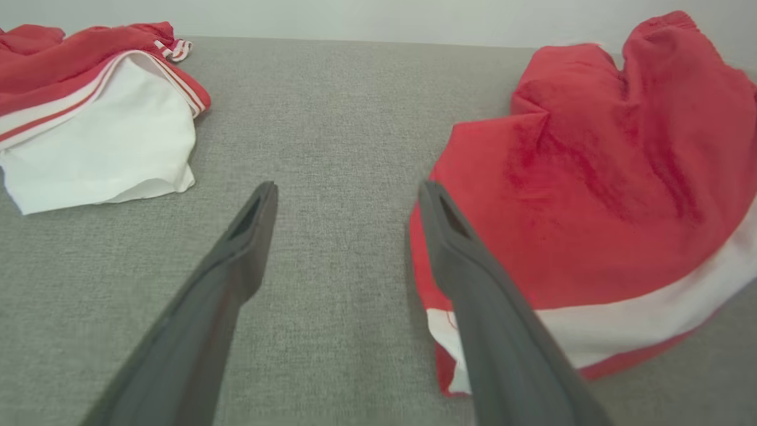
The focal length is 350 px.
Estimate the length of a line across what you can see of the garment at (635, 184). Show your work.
Actual size ≈ 20.6 cm
Opposite edges: (535, 53), (724, 302)
Size in the image = √((724 − 535)² + (302 − 53)²) = 313 px
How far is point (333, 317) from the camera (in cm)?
16.3
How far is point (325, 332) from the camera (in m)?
0.159
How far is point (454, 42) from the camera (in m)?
0.629
